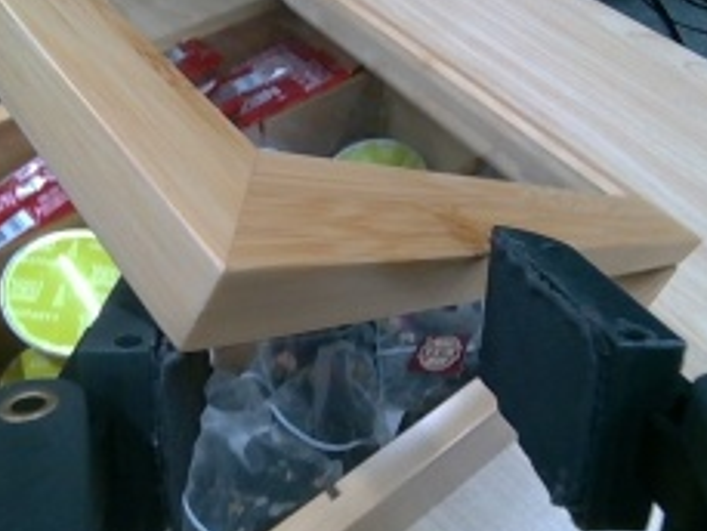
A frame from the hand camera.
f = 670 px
Q: Tell me the distance from the viewpoint to pixel (186, 297). (Unit: meters) Use a full sentence.
A: From where the picture was taken, pixel (186, 297) is about 0.078 metres away.
Q: Tell me the distance from the viewpoint to pixel (103, 276). (Unit: meters) Use a full sentence.
A: From where the picture was taken, pixel (103, 276) is about 0.234 metres away.
Q: Tell me the distance from the viewpoint to pixel (60, 421). (Unit: meters) Use a full sentence.
A: From where the picture was taken, pixel (60, 421) is about 0.062 metres away.
Q: Tell me the distance from the viewpoint to pixel (455, 23). (Unit: meters) Use a full sentence.
A: From where the picture was taken, pixel (455, 23) is about 0.458 metres away.
